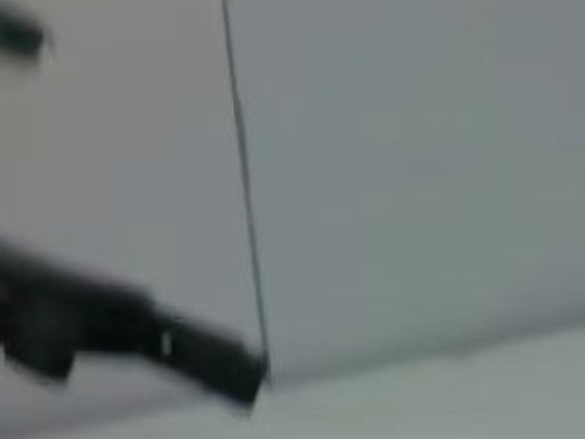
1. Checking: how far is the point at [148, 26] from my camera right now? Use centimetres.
About 86.7 centimetres
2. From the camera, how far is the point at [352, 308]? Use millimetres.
About 935 millimetres
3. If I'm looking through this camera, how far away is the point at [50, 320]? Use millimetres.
About 416 millimetres
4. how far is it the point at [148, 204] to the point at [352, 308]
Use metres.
About 0.181 metres
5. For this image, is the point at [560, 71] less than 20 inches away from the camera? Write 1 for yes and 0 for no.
0
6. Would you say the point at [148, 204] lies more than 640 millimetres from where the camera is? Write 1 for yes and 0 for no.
1
